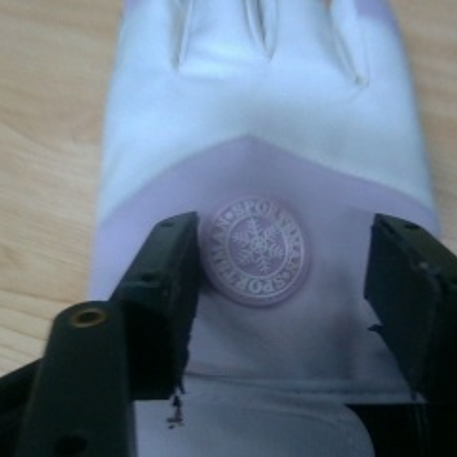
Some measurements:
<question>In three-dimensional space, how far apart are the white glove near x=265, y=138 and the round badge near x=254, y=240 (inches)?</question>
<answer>1.2in.</answer>
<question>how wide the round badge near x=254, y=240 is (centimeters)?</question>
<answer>2.6cm.</answer>
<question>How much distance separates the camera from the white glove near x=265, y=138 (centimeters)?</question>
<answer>11.3cm.</answer>
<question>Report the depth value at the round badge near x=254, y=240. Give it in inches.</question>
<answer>4.0in.</answer>
